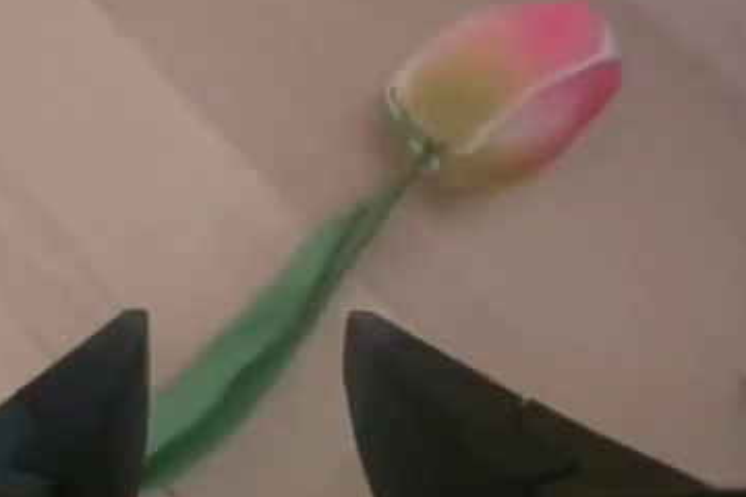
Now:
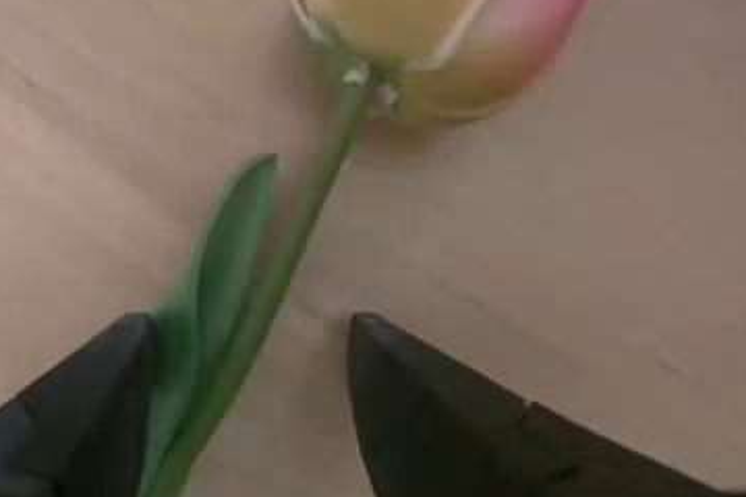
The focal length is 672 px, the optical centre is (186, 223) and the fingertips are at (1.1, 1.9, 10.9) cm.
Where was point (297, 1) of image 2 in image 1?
[388, 90]
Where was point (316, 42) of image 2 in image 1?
[395, 119]
